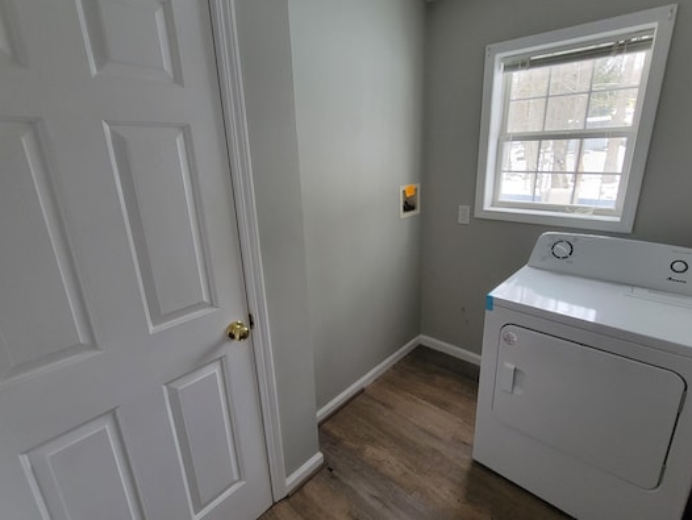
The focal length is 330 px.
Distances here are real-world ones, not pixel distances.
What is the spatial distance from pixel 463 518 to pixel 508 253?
1.41 meters

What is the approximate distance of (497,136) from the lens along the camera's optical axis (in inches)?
79.9

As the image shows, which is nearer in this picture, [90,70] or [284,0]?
[90,70]

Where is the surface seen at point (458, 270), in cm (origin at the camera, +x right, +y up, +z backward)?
(81, -7, -235)

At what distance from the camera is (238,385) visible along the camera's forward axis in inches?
49.8

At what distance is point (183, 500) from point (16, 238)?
99cm

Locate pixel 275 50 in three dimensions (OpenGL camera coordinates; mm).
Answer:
(-240, 721, -1104)

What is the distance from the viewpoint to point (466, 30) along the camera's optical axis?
192cm

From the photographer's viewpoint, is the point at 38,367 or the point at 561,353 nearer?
the point at 38,367

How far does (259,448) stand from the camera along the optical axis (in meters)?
1.40

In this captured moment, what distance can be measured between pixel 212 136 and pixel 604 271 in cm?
176

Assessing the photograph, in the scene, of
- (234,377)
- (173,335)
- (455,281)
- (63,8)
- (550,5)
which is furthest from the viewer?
(455,281)

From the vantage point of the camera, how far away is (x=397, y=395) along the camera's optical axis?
2.17 m

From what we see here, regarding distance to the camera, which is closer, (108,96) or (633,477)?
(108,96)

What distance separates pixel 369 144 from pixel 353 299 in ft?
3.07

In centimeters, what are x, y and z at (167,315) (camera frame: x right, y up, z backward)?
(-54, -17, -103)

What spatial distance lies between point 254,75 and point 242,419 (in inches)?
49.1

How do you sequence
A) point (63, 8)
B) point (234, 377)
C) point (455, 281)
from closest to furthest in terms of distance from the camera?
point (63, 8) → point (234, 377) → point (455, 281)

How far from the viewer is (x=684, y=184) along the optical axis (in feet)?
4.87

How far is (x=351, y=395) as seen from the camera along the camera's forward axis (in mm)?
2168

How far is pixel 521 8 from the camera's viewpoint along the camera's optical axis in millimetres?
1712

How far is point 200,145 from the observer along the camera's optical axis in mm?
995

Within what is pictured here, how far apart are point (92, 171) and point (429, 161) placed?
198cm
